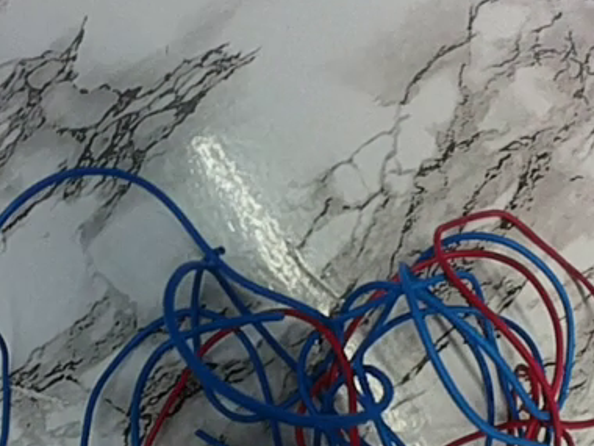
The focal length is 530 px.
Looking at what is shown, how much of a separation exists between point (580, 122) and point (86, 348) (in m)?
0.165

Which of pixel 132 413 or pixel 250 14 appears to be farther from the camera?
pixel 250 14

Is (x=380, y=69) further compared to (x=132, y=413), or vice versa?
(x=380, y=69)

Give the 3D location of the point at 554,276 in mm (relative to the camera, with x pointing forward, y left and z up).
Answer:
(142, -76, -14)

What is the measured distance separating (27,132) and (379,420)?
134 mm

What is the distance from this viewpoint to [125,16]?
0.510ft

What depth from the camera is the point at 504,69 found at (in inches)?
6.09

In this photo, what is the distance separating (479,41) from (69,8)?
0.439 ft

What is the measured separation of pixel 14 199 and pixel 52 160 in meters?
0.017

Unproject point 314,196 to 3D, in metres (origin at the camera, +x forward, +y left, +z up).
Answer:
(0.145, -0.005, 0.007)

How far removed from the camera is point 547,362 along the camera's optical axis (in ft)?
0.453

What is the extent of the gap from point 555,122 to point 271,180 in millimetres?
91

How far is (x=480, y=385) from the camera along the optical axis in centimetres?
13.7

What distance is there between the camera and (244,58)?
0.502ft

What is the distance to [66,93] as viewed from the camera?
0.493 feet

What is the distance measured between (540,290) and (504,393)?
0.103 feet

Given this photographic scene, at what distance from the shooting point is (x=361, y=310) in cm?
13.6

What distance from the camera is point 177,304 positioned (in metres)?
0.139

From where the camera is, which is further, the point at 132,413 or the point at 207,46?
the point at 207,46

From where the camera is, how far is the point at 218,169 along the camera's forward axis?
0.146m

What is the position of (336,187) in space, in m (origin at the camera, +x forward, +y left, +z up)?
(0.146, -0.011, 0.010)
